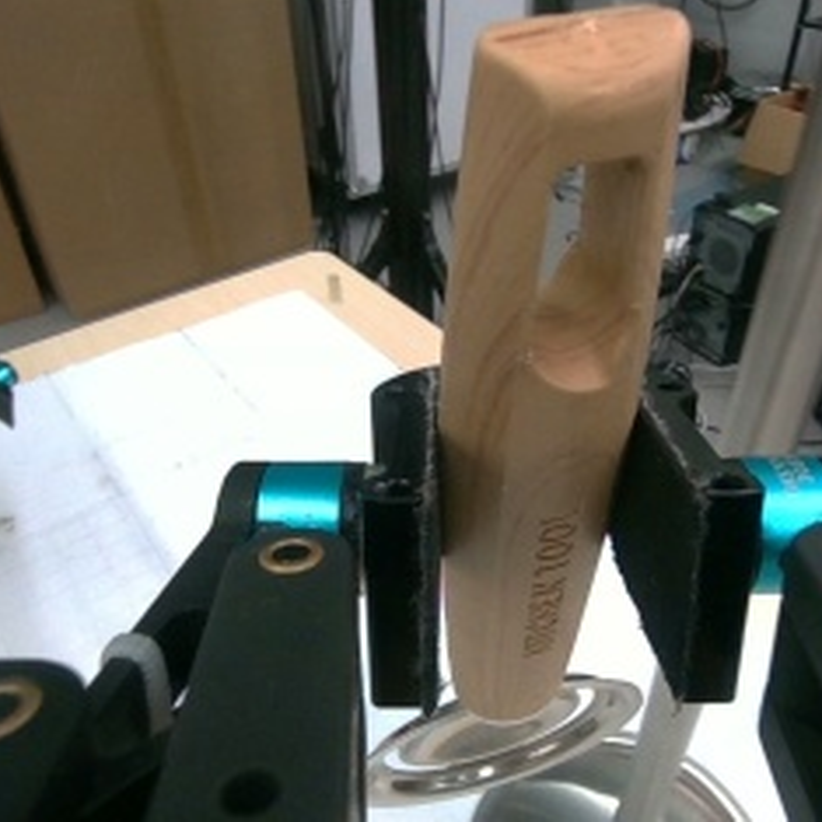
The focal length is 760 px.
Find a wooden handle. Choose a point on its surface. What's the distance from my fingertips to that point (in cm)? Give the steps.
Where the fingertips would meet: pixel (507, 445), depth ≈ 11.2 cm
Wooden handle: pixel (578, 75), depth ≈ 6.6 cm
Forward = object depth - fingertip depth = 6.6 - 11.2 = -4.6 cm
Right of the fingertips ≈ 0.3 cm
Down from the fingertips ≈ -3.5 cm
Straight-line distance = √(forward² + right² + down²) = √((-4.6)² + 0.3² + (-3.5)²) = 5.8 cm
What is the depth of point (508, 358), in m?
0.08
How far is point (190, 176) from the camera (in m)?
1.99
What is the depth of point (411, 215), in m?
1.65
